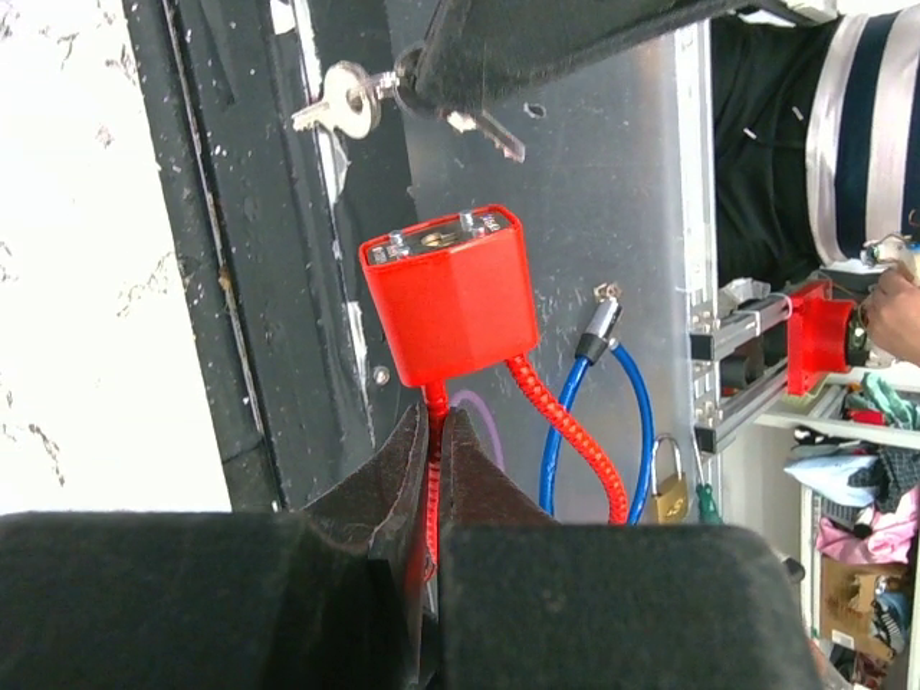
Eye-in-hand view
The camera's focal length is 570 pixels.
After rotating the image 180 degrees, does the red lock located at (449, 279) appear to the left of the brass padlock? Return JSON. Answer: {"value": "no"}
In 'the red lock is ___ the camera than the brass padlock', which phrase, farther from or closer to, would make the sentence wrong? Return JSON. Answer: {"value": "farther from"}
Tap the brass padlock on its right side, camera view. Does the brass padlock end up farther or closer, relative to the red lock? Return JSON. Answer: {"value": "closer"}
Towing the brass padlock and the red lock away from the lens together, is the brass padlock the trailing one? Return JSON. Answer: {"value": "no"}
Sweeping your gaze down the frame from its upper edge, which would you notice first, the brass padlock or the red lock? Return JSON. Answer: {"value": "the red lock"}
